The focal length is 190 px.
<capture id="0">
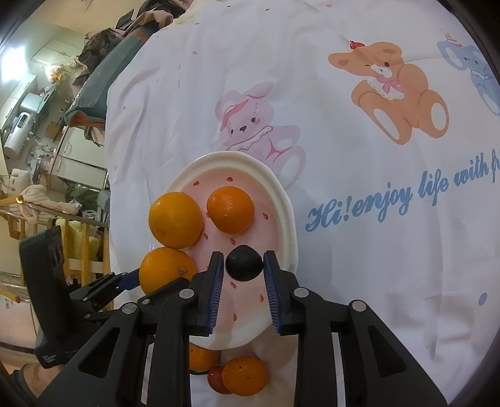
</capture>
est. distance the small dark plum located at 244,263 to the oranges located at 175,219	4 inches
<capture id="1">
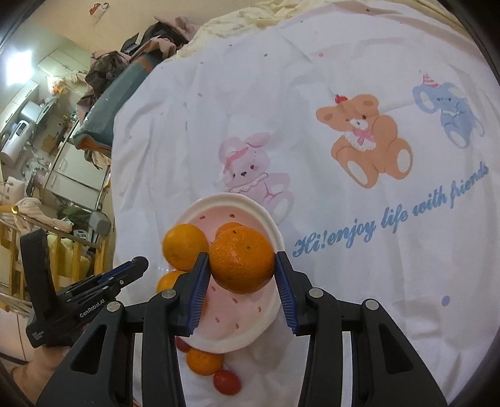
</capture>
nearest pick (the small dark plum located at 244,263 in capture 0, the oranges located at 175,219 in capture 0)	the small dark plum
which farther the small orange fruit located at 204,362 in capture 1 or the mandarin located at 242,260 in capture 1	the small orange fruit
